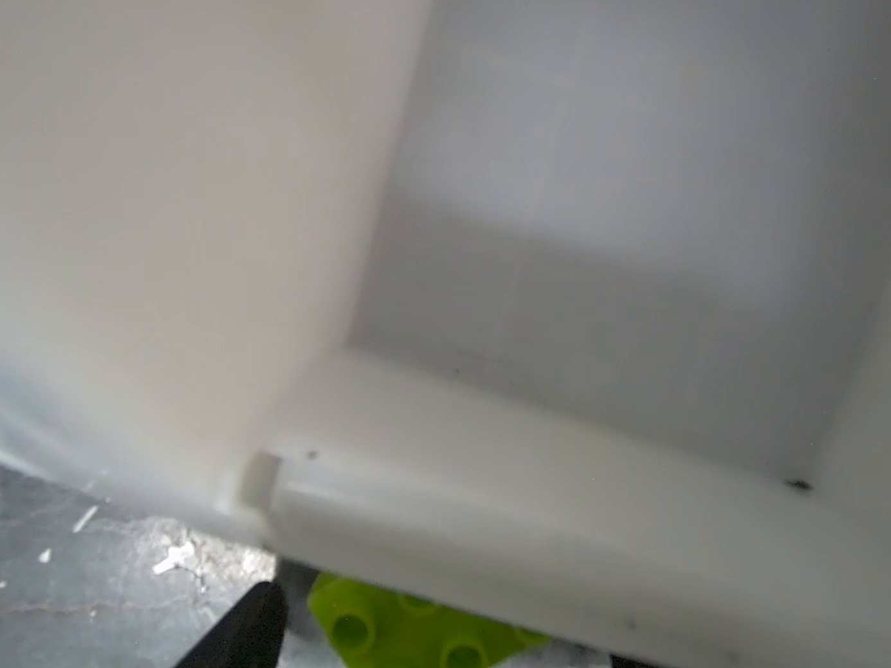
how far sideways is the lime green brick from the tool tip
No need to be exact.

Left 5 mm.

distance camera the lime green brick
No need to be exact.

Approximately 81 mm.

